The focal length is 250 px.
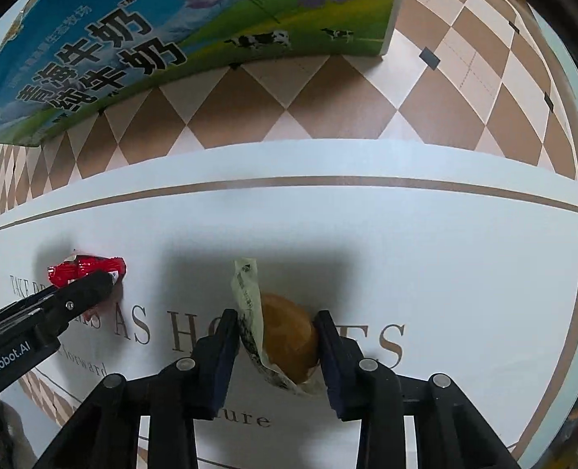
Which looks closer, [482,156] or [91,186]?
[482,156]

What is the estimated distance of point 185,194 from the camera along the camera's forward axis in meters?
0.13

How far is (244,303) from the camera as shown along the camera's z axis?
0.10m

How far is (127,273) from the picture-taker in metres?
0.14

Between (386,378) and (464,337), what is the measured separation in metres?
0.09

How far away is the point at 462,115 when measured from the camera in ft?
0.34

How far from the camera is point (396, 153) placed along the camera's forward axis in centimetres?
11.2

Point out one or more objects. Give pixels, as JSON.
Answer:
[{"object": "clear-wrapped round brown bun", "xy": [287, 342]}]

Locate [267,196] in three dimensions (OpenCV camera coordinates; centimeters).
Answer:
(-1.0, -1.9, 12.2)

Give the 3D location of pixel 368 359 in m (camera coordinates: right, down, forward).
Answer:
(0.028, 0.042, 0.075)

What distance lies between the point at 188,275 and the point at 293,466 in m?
0.16

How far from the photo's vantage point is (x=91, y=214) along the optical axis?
0.457 feet

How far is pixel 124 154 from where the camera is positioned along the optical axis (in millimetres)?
133

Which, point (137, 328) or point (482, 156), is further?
point (137, 328)

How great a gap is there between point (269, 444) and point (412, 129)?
216mm

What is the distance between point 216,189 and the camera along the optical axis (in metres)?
0.12

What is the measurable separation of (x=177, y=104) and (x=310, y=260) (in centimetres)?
12.0
